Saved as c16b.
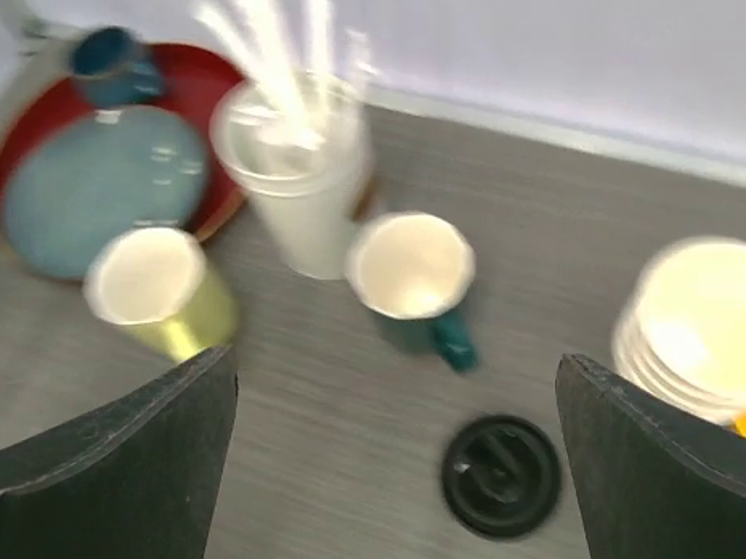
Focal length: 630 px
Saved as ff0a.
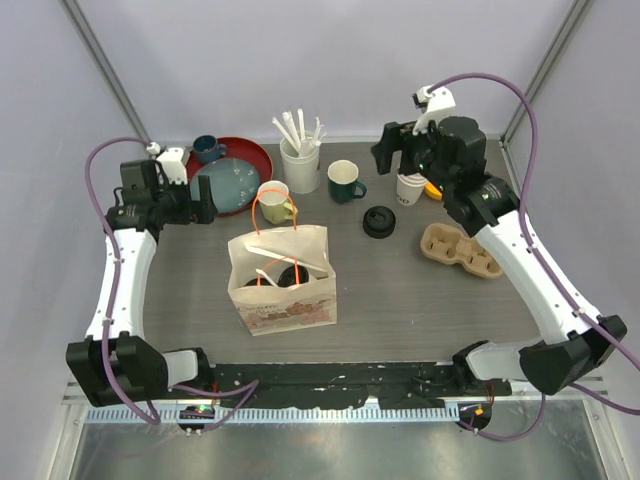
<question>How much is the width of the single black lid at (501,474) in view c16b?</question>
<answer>84mm</answer>
